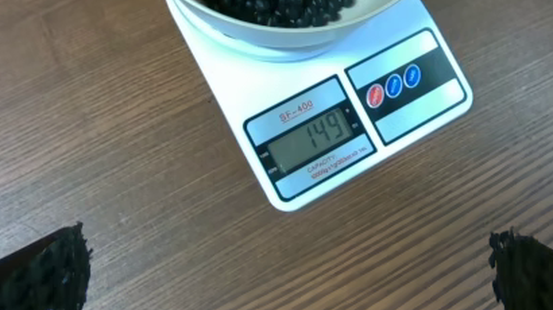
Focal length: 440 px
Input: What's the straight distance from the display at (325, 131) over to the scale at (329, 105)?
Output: That's roughly 0.016 meters.
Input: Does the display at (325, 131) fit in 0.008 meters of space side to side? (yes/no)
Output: no
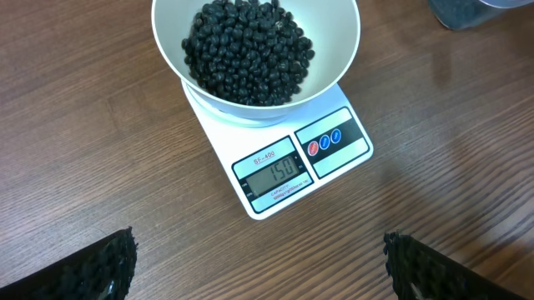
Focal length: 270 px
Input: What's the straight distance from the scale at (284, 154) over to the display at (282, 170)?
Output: That's roughly 0.016 meters.
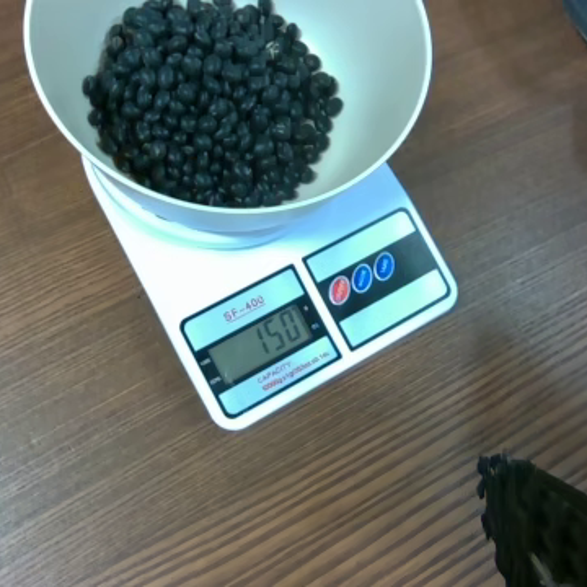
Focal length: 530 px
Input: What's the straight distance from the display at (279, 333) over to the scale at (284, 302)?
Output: That's roughly 0.016 meters.
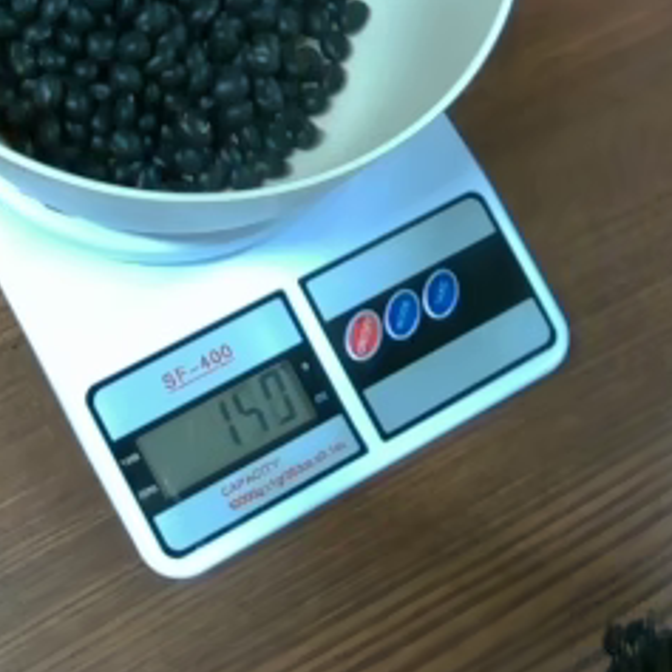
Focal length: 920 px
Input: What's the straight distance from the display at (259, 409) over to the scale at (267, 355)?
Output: That's roughly 0.016 meters.
